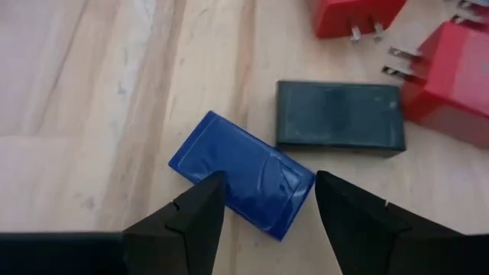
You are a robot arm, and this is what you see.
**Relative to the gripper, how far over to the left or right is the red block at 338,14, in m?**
0.035 m right.

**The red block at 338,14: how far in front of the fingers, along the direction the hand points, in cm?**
~3.7 cm.

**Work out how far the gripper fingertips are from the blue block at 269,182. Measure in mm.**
~14 mm.

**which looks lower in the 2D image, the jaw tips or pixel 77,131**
The jaw tips.

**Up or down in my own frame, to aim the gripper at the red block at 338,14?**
Up.

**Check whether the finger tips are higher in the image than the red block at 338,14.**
No.

